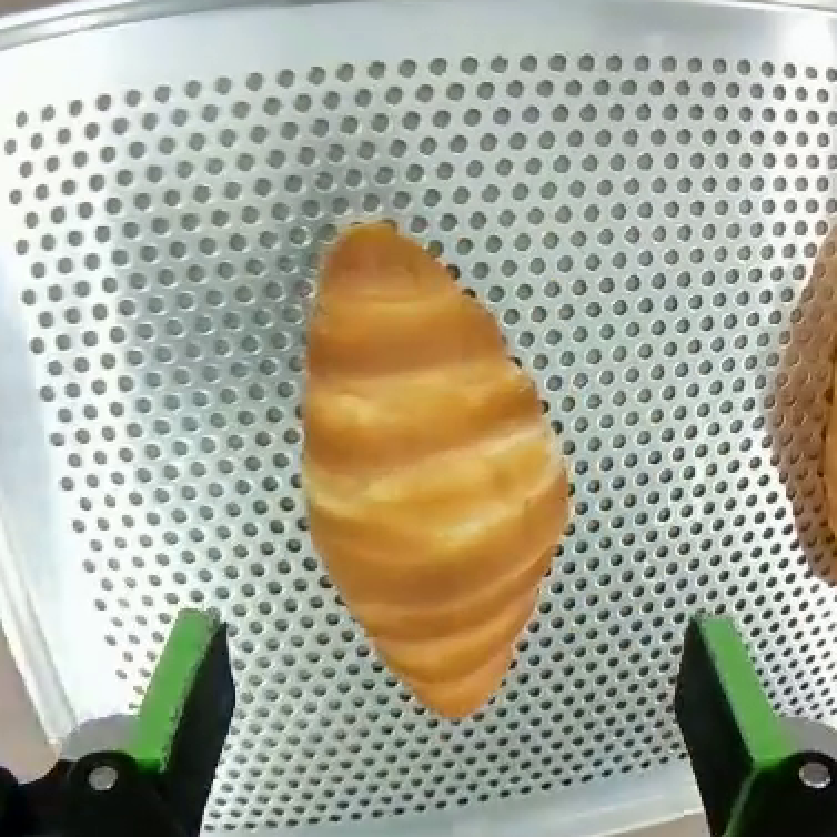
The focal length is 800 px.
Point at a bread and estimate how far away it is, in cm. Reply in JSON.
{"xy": [436, 476], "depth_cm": 18.6}
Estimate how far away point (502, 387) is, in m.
0.194
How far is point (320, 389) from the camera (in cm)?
19.0
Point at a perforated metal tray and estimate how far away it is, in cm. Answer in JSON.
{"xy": [653, 156], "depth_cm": 21.6}
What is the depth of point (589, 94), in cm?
20.7
